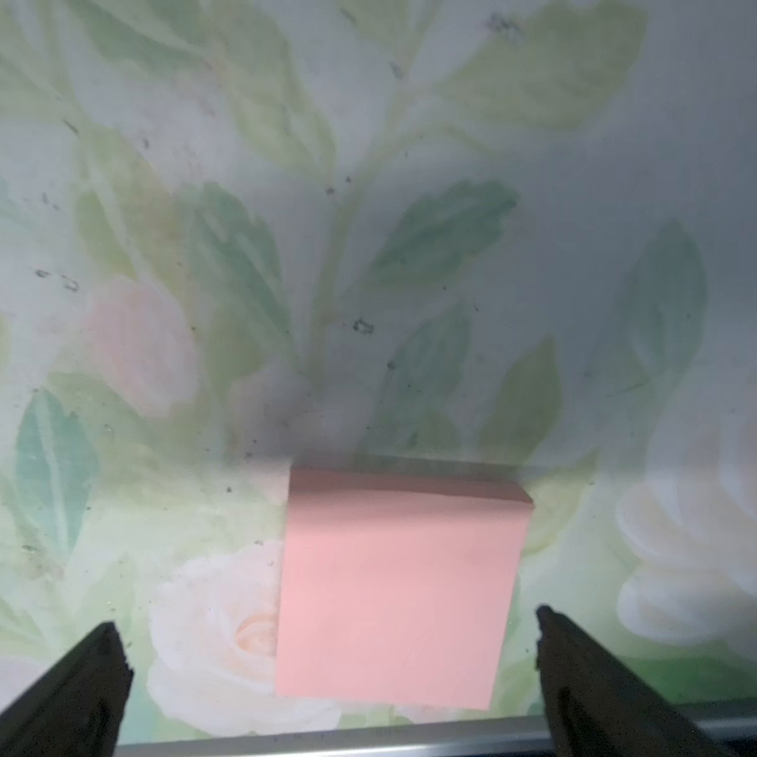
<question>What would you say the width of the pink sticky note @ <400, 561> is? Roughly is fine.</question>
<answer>76 millimetres</answer>
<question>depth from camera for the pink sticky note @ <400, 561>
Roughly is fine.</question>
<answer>137 millimetres</answer>
